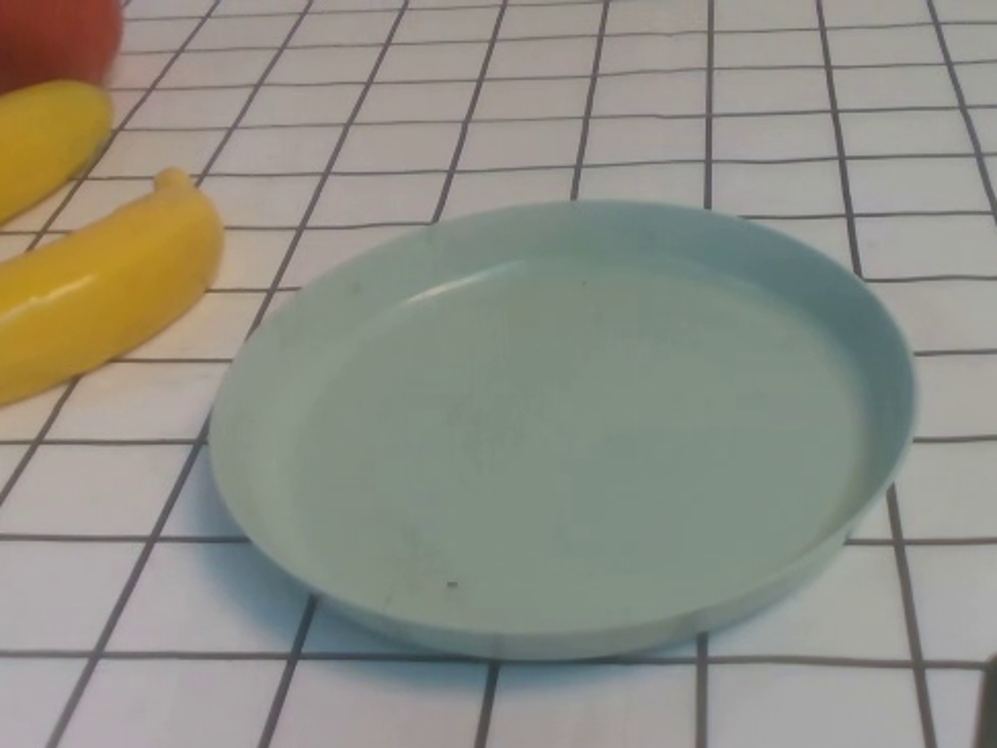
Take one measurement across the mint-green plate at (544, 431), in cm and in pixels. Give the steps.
True size: about 19.5 cm
Edge pixels: (212, 430), (911, 430)
Apparent size = 911 - 212 = 699 px
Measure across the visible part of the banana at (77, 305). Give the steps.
True size: about 3.9 cm
Edge pixels: (47, 247), (105, 360)
Apparent size = sqrt((105 - 47)^2 + (360 - 247)^2) = 127 px
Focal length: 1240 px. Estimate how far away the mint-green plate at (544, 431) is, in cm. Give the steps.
Distance from the camera = focal length * true size / apparent size = 1240 * 19.5 / 699 = 34.6 cm
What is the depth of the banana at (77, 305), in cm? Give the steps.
Distance from the camera = focal length * true size / apparent size = 1240 * 3.9 / 127 = 38.1 cm
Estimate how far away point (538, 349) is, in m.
0.40
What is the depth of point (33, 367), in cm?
39.0
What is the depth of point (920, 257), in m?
0.43
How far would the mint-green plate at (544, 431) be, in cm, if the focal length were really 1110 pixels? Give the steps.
Distance from the camera = focal length * true size / apparent size = 1110 * 19.5 / 699 = 31.0 cm
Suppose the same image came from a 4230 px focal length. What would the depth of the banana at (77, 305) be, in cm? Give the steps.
Distance from the camera = focal length * true size / apparent size = 4230 * 3.9 / 127 = 129.9 cm
